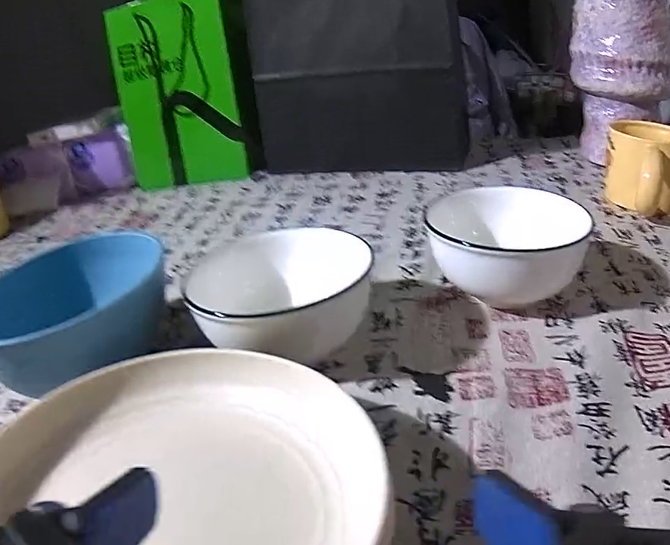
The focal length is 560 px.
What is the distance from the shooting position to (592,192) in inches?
22.52

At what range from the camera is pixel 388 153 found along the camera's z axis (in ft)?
2.26

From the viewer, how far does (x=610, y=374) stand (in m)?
0.30

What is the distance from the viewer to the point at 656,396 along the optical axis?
0.901ft

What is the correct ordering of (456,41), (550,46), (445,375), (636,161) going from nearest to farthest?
(445,375)
(636,161)
(456,41)
(550,46)

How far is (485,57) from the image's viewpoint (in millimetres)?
1295

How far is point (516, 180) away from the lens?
2.065 feet

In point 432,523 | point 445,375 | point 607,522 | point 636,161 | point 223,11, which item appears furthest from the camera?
point 223,11

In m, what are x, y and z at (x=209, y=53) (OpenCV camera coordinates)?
(-0.163, -0.293, 0.693)

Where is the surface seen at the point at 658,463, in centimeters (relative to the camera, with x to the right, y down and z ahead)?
(16.1, 8.9, 23.1)

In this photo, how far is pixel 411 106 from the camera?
0.65 m

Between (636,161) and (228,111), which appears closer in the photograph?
(636,161)

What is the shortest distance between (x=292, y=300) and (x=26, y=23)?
317.4 cm

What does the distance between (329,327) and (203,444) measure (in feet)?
0.31

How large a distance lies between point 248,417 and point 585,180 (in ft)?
1.69

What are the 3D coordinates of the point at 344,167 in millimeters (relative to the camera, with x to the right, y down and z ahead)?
(13, -135, 717)

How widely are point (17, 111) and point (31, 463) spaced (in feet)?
10.82

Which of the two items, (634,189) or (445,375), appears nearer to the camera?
(445,375)

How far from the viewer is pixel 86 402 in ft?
0.92

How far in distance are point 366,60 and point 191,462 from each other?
0.53m

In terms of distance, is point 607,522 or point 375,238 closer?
point 607,522

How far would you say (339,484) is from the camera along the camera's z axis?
0.760ft

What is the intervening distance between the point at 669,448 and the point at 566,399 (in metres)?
0.07
